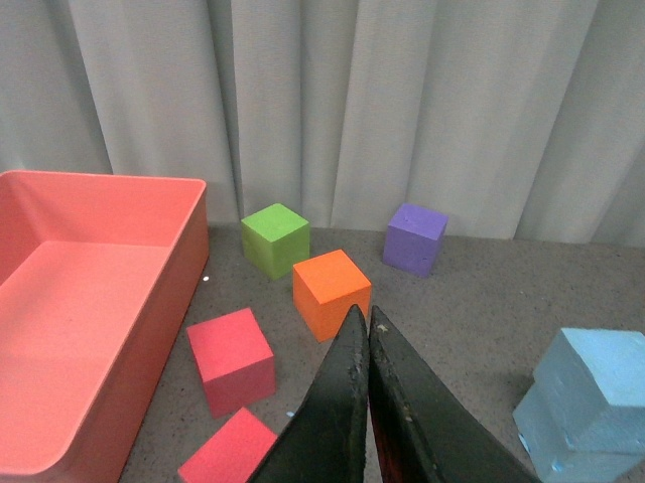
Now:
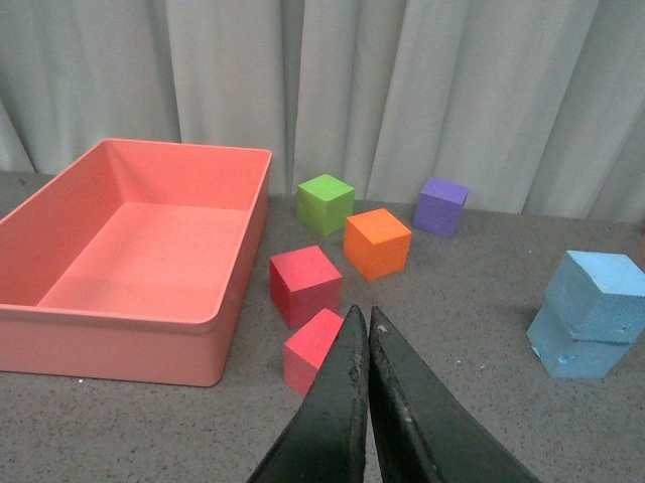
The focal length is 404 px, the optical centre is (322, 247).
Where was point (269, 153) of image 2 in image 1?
[202, 183]
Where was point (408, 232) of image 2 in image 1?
[366, 284]
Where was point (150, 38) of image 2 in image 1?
[55, 47]
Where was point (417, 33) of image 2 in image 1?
[375, 33]
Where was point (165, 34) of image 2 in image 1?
[75, 41]
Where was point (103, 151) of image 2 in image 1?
[6, 186]
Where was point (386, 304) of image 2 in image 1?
hidden
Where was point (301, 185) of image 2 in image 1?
[246, 219]
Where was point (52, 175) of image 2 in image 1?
out of view
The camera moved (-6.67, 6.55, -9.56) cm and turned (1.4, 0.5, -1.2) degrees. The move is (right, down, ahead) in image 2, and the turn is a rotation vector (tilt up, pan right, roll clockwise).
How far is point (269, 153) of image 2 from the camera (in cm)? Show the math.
Match in image 1: (202, 183)
Lens distortion: small
Corrected for the turn = (202, 183) rotated by (-1.4, -0.5, 1.2) degrees = (200, 190)
Disparity in x = 200 - 269 = -69 px
Pixels from centre = 200 - 322 = -122 px
Depth = (focal length · move right - pixels from centre · move ahead) / disparity = (404 · (-6.67) - (-122) · (-9.56)) / (-69) = (-2694.68 - 1166.32) / (-69) = -3861 / (-69) = 56.0 cm
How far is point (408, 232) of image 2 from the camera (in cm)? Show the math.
Match in image 1: (366, 284)
Lens distortion: small
Corrected for the turn = (366, 284) rotated by (-1.4, -0.5, 1.2) degrees = (362, 295)
Disparity in y = 295 - 232 = 63 px
Pixels from centre = 295 - 247 = 48 px
Depth = (focal length · move down - pixels from centre · move ahead) / disparity = (404 · 6.55 - 48 · (-9.56)) / 63 = (2646.2 - (-458.88)) / 63 = 3105.08 / 63 = 49.3 cm
